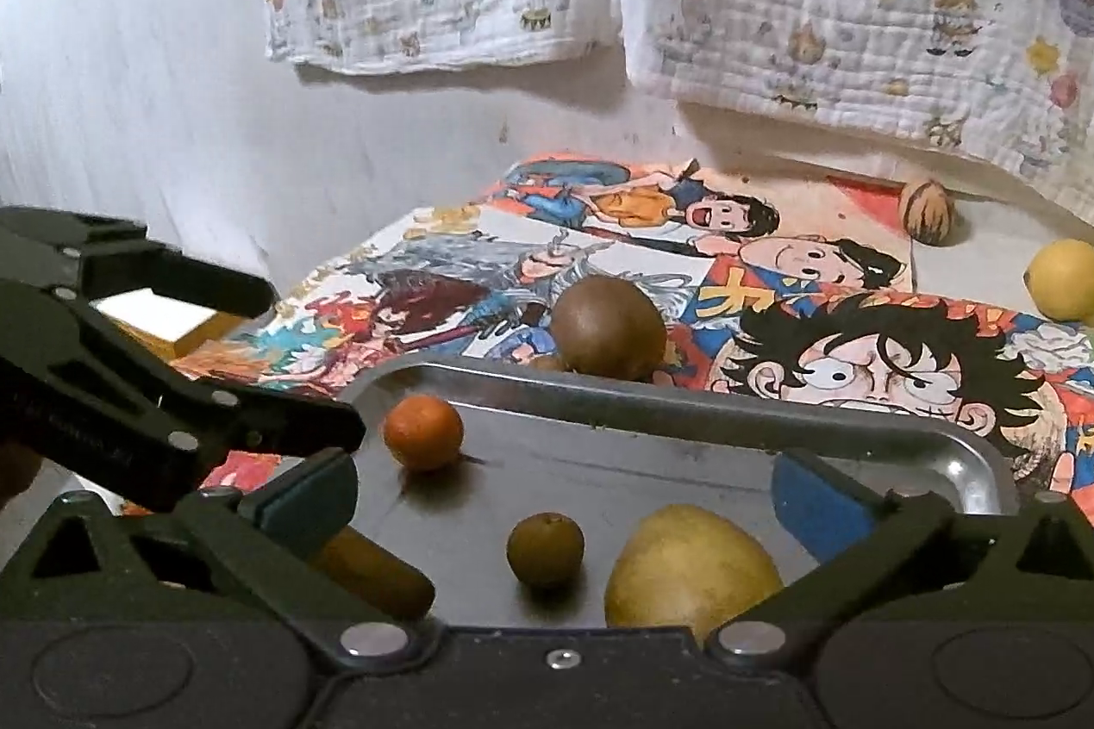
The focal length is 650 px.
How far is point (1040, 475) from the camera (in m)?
0.23
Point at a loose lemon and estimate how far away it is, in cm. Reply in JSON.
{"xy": [1068, 278], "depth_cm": 32.2}
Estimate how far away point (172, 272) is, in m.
0.23
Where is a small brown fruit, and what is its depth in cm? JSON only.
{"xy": [547, 550], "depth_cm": 21.2}
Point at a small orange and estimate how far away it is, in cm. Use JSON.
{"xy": [424, 431], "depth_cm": 26.3}
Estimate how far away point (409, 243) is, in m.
0.48
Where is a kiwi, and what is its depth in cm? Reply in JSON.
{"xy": [609, 330], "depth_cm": 31.8}
